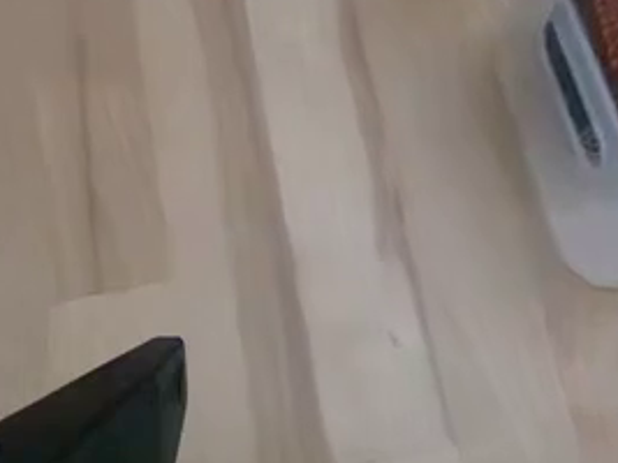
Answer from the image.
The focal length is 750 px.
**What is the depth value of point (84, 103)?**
307 mm

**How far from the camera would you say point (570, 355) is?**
289 mm

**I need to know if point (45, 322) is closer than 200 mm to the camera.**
No

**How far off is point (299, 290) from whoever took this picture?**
290 mm

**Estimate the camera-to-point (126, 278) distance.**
287 mm

